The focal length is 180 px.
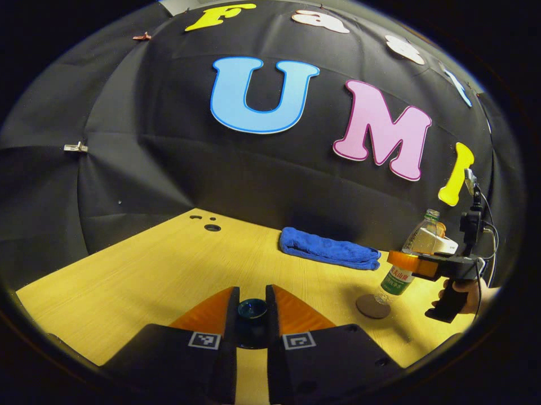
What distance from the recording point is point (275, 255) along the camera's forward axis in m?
0.485

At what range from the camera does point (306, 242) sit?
0.538m

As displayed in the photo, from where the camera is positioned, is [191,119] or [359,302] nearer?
[359,302]

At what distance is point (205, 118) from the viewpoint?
19.80 inches

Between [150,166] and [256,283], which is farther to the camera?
[150,166]

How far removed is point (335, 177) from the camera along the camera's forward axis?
53.6cm

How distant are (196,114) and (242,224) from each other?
0.478m

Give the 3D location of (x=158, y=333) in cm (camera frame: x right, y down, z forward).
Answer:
(-5.3, 7.4, 5.3)

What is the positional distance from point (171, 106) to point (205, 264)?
0.604 m

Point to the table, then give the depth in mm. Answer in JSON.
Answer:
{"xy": [159, 282], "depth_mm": 252}

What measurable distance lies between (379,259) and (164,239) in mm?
710

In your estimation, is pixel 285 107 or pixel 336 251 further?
pixel 336 251

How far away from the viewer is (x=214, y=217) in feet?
2.209

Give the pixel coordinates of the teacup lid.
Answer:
(252, 308)

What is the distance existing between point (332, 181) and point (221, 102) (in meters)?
0.448

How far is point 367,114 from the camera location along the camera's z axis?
1.427ft

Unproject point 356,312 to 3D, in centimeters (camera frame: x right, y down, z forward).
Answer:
(18.4, 24.7, 27.1)

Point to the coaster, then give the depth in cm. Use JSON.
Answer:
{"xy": [373, 306], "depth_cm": 27.8}

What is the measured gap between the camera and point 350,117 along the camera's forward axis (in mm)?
451

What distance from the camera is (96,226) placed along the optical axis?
1.484 feet
